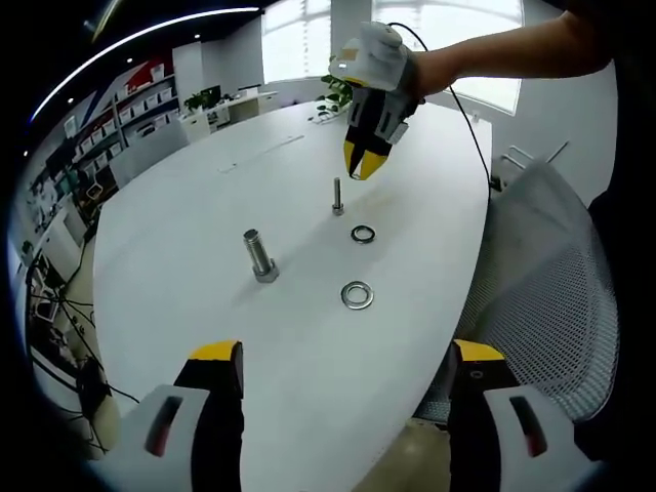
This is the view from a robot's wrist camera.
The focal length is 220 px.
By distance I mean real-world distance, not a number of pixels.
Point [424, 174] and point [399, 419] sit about 47.1 cm from each other.
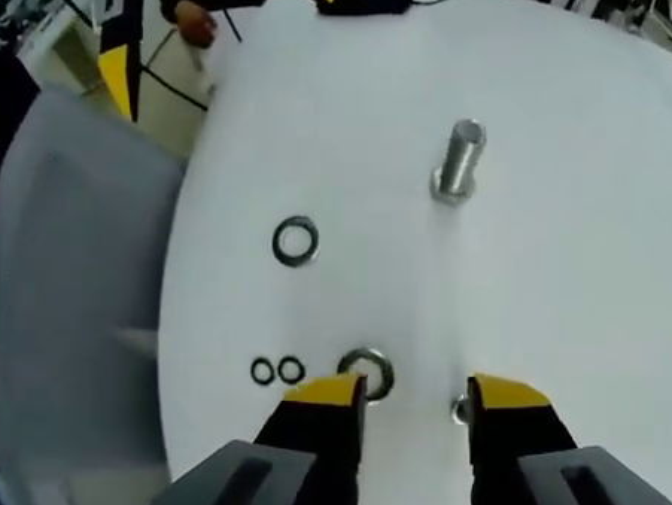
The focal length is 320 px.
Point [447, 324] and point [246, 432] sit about 15.7 cm from each other.
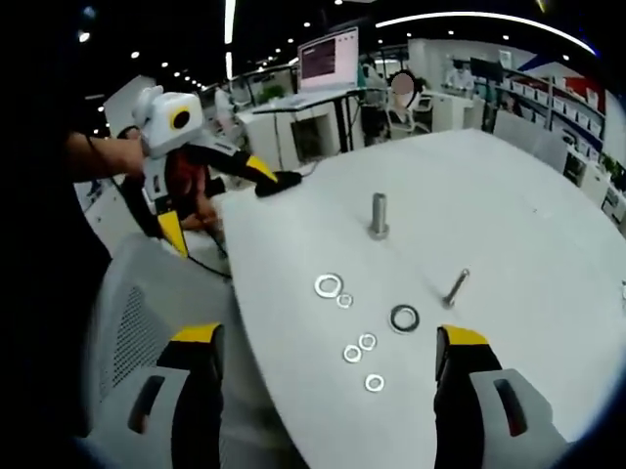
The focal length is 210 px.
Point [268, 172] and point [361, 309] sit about 20.3 cm from each other.
